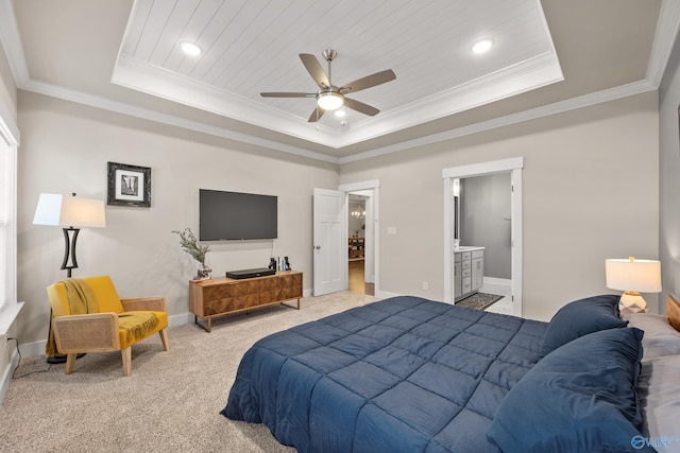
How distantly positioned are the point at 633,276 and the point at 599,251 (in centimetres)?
98

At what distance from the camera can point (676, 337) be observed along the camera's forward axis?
1282 mm

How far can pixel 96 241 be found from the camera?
3.24 m

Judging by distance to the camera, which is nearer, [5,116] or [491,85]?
[5,116]

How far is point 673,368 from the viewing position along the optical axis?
3.43 feet

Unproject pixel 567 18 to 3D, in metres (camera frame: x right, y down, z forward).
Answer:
(1.61, -1.47, 2.06)

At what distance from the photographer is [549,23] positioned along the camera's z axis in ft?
6.98

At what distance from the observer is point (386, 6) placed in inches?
89.4

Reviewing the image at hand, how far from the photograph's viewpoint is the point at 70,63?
2594 millimetres

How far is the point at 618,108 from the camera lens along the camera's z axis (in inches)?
121

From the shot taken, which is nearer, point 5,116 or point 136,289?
point 5,116

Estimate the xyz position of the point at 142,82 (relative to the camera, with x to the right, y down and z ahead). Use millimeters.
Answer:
(-2104, -1543, 3113)

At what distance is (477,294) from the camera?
5664 mm

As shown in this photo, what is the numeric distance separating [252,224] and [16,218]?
2455mm

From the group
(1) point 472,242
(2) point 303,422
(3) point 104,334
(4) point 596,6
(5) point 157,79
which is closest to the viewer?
(2) point 303,422

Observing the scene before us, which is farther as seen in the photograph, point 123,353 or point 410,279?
point 410,279

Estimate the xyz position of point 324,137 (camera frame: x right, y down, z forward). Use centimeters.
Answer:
(-26, -152, 498)

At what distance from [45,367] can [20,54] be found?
8.86 feet

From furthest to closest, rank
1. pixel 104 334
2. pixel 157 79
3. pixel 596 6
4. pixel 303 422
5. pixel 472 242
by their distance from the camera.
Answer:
pixel 472 242 > pixel 157 79 > pixel 104 334 > pixel 596 6 > pixel 303 422

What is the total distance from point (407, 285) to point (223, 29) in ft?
13.5

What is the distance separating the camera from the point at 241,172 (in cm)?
449

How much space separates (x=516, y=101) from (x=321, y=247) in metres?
3.64

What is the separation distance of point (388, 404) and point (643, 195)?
3.52 meters
